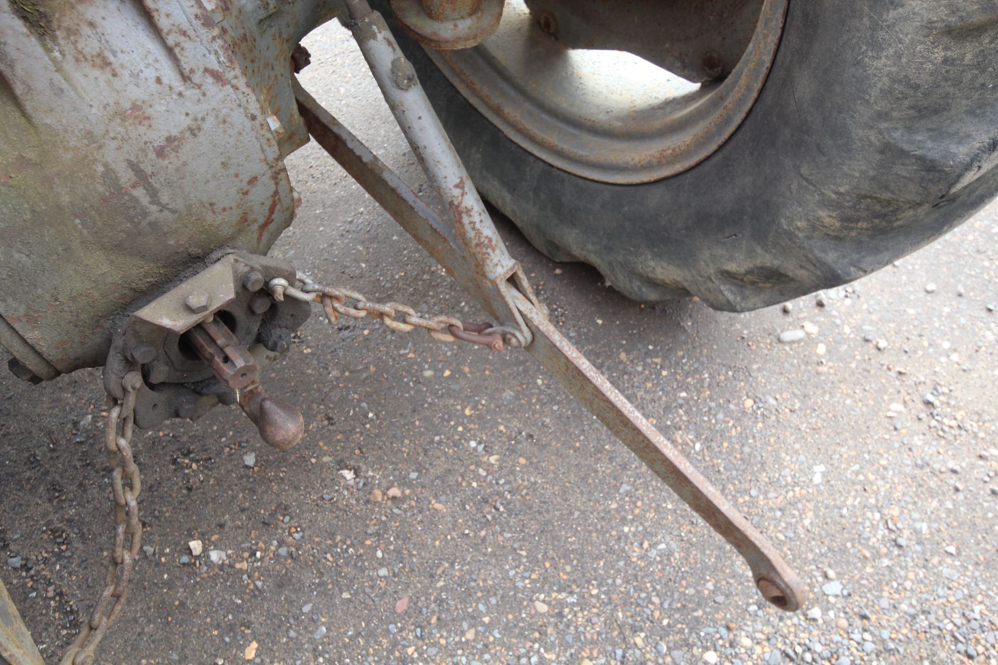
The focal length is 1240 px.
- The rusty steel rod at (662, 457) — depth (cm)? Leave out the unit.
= 140
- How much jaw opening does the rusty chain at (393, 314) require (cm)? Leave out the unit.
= 3
